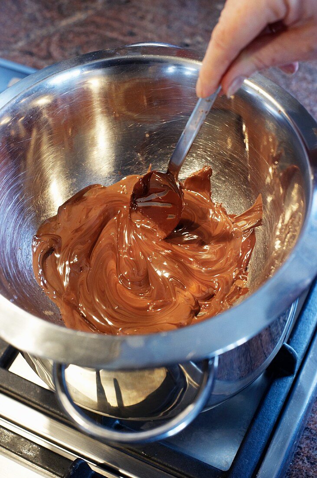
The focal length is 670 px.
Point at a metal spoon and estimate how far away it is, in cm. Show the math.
Position in the image: (164, 185)
Opposite edges: (147, 225), (219, 87)
Span in the image = √((219 - 147)² + (225 - 87)²) = 156 px
Physical span ≈ 10.5 cm
Depth = focal length · physical span / span in the image = 670 · 10.5 / 156 = 45.1 cm
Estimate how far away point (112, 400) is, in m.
0.38
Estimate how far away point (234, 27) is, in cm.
34.9
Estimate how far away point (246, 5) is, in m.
0.34
